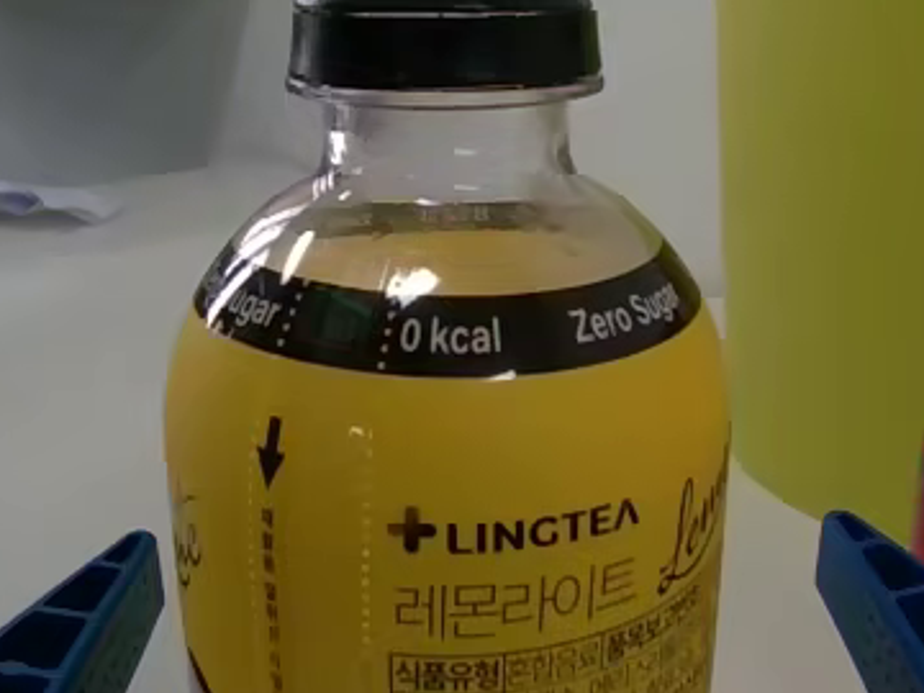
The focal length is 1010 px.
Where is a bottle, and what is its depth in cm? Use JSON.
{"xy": [450, 476], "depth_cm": 8.6}
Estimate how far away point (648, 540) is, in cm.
9.3
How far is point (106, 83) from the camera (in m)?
1.120
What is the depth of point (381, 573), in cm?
8.8
